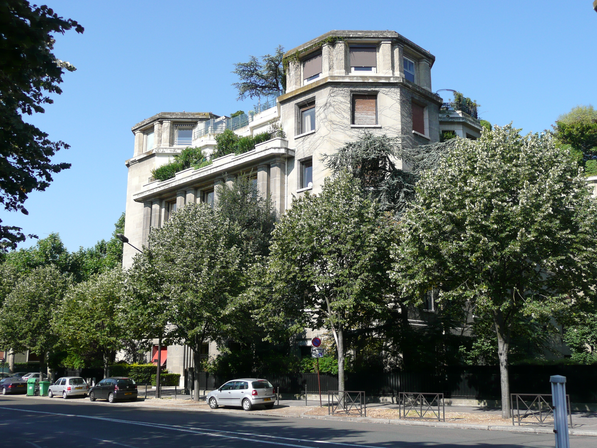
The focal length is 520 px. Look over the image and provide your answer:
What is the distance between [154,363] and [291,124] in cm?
2345

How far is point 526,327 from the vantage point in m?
23.1

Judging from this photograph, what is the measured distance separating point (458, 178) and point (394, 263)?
13.7 feet

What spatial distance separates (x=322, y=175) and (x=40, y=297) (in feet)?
89.5

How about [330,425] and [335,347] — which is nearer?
[330,425]

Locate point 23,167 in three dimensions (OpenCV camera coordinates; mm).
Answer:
(-6345, -1293, 11961)

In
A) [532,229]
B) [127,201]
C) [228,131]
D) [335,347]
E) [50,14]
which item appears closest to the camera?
[50,14]

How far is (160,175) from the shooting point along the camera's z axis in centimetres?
4662

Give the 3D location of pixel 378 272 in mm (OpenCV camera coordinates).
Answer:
(3541, 2135, 23016)

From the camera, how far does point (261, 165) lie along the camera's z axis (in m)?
37.1

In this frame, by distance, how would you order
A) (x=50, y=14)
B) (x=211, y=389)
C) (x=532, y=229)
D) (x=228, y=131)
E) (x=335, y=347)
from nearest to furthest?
1. (x=50, y=14)
2. (x=532, y=229)
3. (x=335, y=347)
4. (x=211, y=389)
5. (x=228, y=131)

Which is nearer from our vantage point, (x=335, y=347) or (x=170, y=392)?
(x=335, y=347)

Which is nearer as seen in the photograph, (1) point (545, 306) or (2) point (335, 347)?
(1) point (545, 306)

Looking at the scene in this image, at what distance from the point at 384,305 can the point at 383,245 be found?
2913mm

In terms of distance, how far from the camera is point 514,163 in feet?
64.6

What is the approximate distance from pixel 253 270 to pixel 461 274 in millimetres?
10630

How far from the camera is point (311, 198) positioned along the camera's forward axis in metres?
25.0

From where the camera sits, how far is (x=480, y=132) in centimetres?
3562

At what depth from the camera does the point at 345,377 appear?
2764 centimetres

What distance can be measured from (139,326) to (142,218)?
20891 millimetres

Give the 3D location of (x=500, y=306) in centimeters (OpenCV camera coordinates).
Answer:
(726, 298, 1864)

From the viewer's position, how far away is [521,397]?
747 inches

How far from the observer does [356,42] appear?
36000 mm
